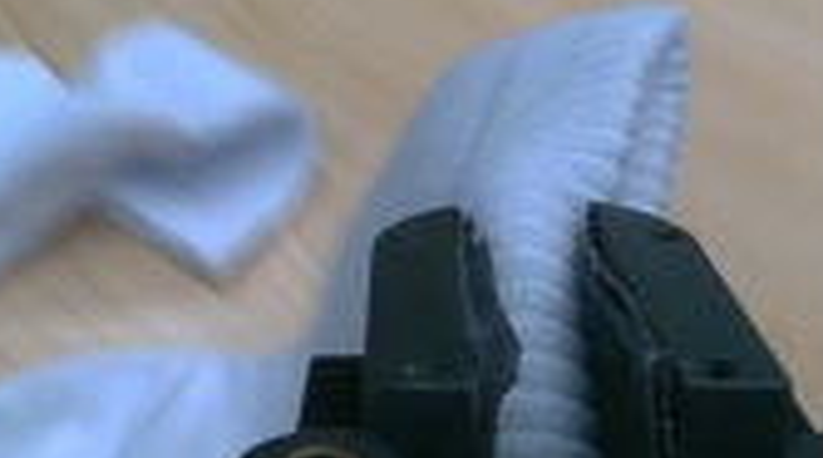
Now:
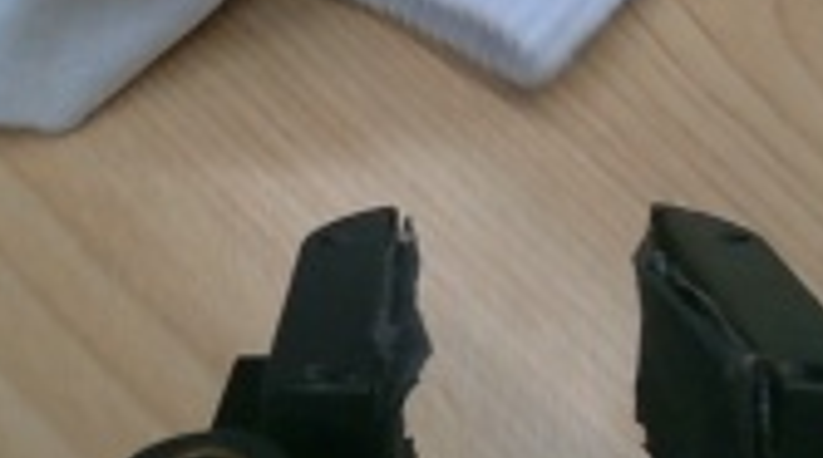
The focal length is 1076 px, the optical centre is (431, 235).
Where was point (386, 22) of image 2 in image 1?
[143, 242]
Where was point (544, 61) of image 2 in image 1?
[226, 267]
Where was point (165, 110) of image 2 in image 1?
[18, 291]
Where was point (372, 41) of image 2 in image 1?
[135, 253]
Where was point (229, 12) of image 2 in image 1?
[54, 235]
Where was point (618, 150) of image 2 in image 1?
[260, 312]
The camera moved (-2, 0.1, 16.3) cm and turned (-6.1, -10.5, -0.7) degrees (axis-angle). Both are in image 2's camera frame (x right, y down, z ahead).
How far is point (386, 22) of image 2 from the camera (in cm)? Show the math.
In image 1: (143, 242)
Lens distortion: small
Corrected for the turn = (143, 242) rotated by (6.1, 10.5, 0.7) degrees = (346, 126)
Parallax in y = 126 - 22 = 104 px
Pixels from centre = 126 - 235 = -109 px
Depth = (focal length * move down - pixels from centre * move ahead) / parallax = (1076 * 0.1 - (-109) * 16.3) / 104 = (107.6 - (-1776.7)) / 104 = 1884.3 / 104 = 18.1 cm
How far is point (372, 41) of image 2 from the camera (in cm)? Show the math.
In image 1: (135, 253)
Lens distortion: small
Corrected for the turn = (135, 253) rotated by (6.1, 10.5, 0.7) degrees = (339, 137)
Parallax in y = 137 - 41 = 96 px
Pixels from centre = 137 - 235 = -98 px
Depth = (focal length * move down - pixels from centre * move ahead) / parallax = (1076 * 0.1 - (-98) * 16.3) / 96 = (107.6 - (-1597.4)) / 96 = 1705 / 96 = 17.8 cm
